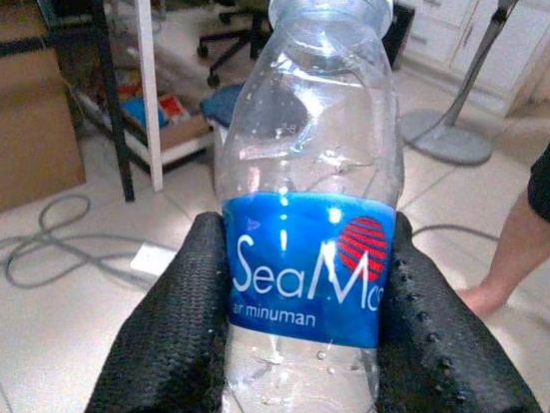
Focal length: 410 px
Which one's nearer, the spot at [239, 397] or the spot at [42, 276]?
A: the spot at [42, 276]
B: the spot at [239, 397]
B
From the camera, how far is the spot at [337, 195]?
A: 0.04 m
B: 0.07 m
B
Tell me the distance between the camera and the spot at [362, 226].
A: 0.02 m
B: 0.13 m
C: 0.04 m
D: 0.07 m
D
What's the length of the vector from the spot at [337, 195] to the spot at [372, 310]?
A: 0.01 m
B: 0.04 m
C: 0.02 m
C
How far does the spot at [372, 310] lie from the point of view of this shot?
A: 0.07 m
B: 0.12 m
A
